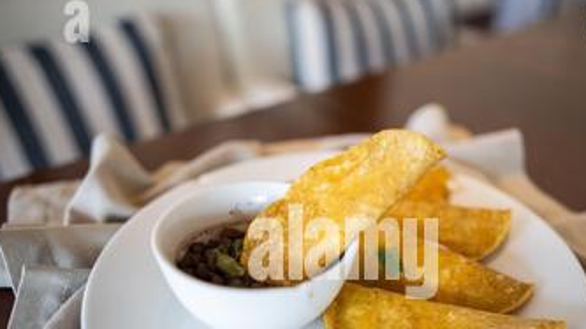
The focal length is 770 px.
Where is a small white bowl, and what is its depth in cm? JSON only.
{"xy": [233, 299], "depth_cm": 39.2}
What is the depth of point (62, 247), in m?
0.482
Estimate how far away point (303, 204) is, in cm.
44.2
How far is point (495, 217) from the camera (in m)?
0.510
